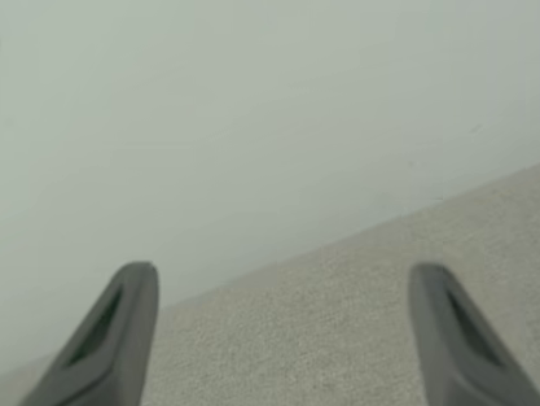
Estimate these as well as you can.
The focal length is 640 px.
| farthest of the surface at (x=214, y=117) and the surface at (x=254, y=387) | The surface at (x=214, y=117). |
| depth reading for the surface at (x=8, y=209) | 0.689 metres. |
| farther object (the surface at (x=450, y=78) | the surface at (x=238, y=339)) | The surface at (x=450, y=78). |
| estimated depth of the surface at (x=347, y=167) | 0.635 metres. |
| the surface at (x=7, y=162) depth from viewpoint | 0.666 metres. |
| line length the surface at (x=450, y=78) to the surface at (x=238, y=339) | 0.331 metres. |
